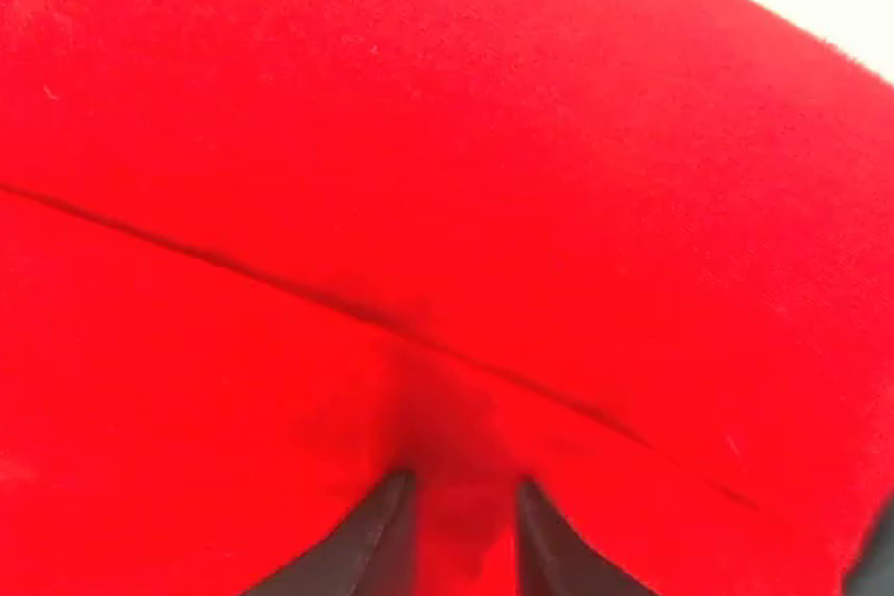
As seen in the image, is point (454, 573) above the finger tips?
no
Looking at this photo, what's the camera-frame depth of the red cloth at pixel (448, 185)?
13.2 cm
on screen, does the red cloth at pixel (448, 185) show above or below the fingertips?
above
